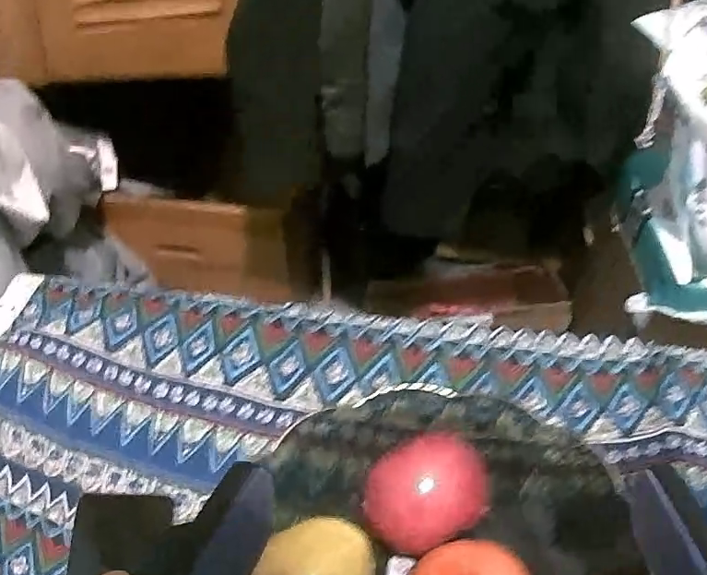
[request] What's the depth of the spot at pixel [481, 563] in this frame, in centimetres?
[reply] About 25.7 centimetres
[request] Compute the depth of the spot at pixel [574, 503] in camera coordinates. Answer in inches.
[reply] About 11.7 inches
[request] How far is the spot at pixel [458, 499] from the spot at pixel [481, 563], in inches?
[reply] About 1.5 inches
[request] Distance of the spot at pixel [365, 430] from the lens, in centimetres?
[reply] About 34.2 centimetres
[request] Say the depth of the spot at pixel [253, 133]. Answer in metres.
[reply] About 0.623 metres
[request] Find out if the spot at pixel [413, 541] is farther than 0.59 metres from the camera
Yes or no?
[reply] No
